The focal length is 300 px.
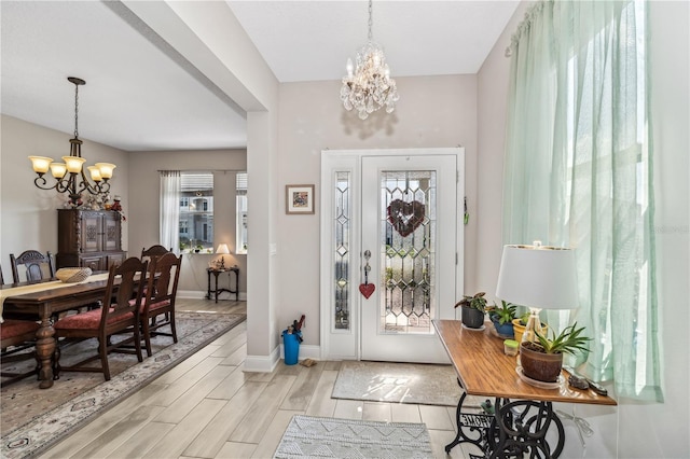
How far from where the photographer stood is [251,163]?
9.71ft

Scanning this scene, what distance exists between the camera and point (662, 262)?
0.95 meters

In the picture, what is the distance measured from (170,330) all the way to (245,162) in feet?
10.7

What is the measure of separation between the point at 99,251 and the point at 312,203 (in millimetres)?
4276

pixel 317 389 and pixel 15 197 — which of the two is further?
pixel 15 197

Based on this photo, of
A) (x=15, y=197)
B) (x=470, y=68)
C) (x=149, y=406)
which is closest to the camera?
(x=149, y=406)

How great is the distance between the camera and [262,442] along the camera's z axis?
6.42 ft

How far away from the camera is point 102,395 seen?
247 cm

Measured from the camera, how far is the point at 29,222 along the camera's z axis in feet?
14.6

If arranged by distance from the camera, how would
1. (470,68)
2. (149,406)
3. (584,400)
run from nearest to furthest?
(584,400) < (149,406) < (470,68)

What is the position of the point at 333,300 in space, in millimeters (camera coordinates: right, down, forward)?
(-119, 742, 3160)

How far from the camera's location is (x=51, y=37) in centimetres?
245

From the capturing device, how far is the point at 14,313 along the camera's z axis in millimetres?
2635

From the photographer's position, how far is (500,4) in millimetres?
2107

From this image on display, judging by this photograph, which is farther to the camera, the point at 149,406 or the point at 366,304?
the point at 366,304

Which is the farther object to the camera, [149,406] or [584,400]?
[149,406]

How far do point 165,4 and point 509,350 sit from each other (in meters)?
2.44

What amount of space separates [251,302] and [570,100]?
2.85m

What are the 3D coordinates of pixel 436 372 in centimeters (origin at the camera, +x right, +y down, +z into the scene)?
(88, 138, 290)

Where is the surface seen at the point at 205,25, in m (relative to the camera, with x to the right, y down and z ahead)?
(-0.85, -1.24, 1.83)

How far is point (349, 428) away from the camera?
2.09 meters

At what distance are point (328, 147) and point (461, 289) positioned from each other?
1996 mm

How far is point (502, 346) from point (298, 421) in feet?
4.88
